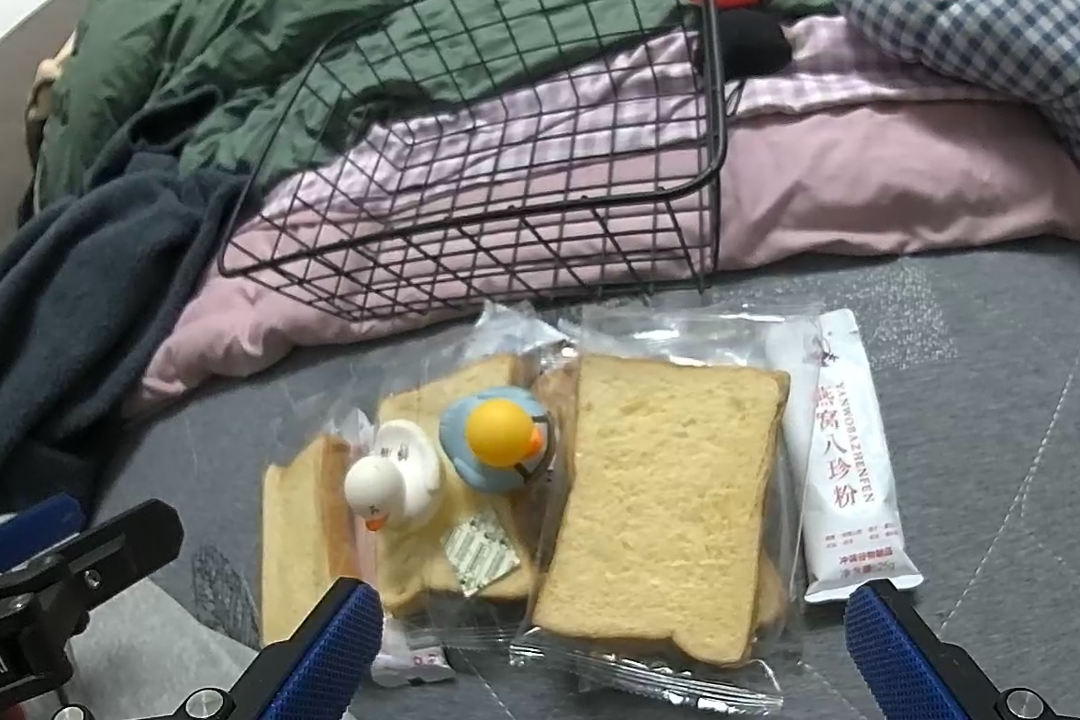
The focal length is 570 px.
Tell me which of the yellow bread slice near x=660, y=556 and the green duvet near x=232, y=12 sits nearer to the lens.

yellow bread slice

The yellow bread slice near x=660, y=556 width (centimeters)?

7.5

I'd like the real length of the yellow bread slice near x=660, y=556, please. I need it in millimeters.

110

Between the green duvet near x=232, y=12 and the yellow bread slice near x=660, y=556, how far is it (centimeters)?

95.2

